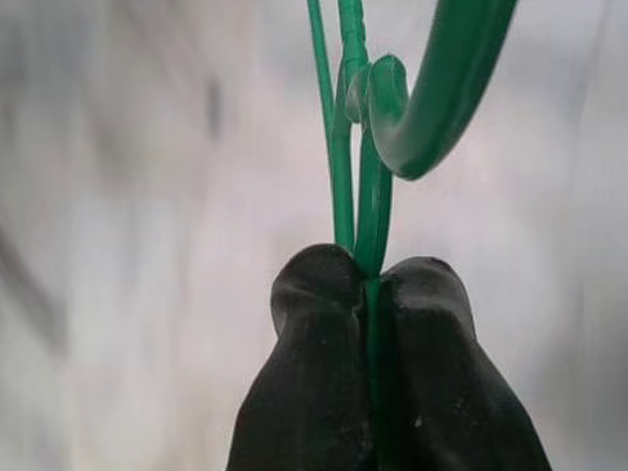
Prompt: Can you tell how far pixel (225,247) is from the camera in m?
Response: The depth is 0.827 m.

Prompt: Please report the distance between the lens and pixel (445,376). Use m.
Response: Maybe 0.063 m.

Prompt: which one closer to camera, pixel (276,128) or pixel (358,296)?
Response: Closer: pixel (358,296)

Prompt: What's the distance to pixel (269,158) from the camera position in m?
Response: 0.860 m from the camera.

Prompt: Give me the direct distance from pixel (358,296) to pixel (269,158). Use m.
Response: Roughly 0.790 m in a straight line.

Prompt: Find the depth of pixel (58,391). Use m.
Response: Estimated at 0.812 m.

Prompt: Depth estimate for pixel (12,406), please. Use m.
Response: It's about 0.821 m away.

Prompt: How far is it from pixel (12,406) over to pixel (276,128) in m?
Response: About 0.614 m.

